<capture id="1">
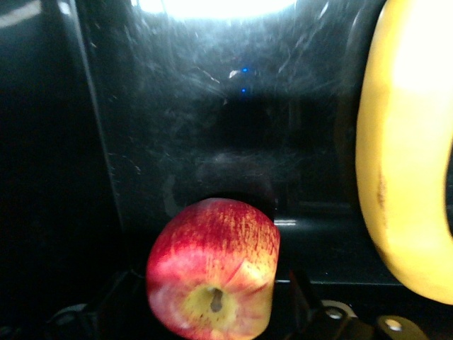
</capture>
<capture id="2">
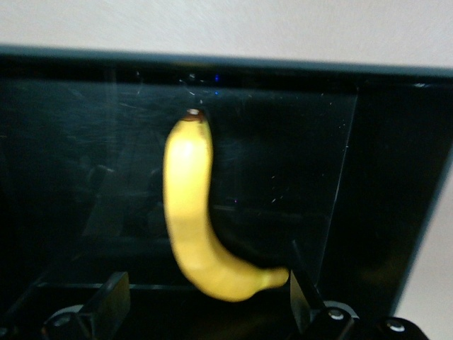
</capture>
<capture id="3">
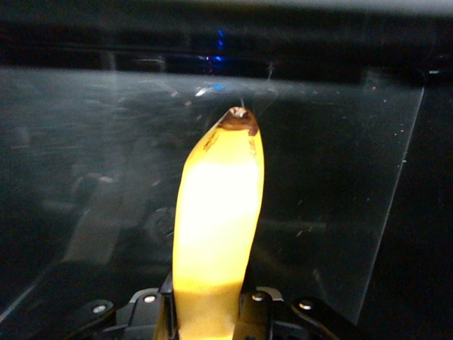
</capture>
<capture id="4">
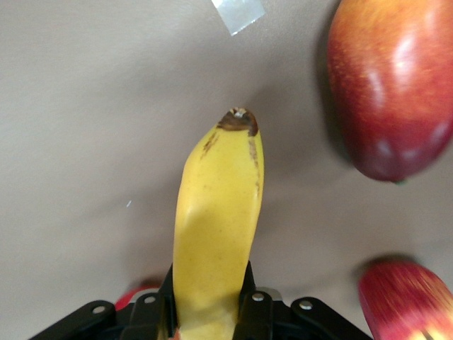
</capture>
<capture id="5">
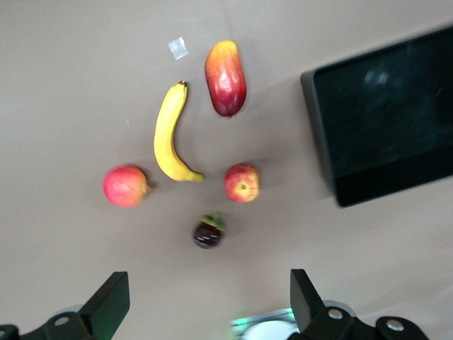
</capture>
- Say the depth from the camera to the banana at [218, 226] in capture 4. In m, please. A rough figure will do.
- Roughly 0.11 meters from the viewpoint.
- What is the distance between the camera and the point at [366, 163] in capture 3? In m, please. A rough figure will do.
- It's 0.17 meters away.
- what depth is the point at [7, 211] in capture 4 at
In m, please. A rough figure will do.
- Maybe 0.22 meters.
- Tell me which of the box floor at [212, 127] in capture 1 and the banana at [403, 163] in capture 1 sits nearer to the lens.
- The banana is nearer.
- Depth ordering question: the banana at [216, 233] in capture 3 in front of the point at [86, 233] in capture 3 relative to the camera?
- yes
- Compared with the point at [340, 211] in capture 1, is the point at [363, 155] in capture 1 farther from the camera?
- no
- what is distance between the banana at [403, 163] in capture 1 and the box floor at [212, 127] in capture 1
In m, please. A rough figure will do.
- Best guess: 0.10 meters.
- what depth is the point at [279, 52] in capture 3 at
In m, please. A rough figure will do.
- About 0.15 meters from the camera.
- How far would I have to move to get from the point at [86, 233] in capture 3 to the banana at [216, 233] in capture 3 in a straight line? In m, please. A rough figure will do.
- Looks like 0.12 meters.
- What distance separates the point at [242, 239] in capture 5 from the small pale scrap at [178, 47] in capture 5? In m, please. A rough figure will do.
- My estimate is 0.41 meters.
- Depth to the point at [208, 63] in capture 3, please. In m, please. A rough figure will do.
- Around 0.15 meters.
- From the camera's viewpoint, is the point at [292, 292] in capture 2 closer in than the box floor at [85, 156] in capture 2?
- yes
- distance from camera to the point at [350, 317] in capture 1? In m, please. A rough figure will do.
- Its depth is about 0.10 meters.
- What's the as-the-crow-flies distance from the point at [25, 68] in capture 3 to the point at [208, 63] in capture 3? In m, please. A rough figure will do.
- About 0.10 meters.
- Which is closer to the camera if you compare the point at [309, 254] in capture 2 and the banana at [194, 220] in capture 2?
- Should be the banana at [194, 220] in capture 2.
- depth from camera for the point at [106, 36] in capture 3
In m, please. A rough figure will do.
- 0.14 meters or so.
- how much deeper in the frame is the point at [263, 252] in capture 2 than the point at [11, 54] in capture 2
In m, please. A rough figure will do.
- 0.15 meters farther.
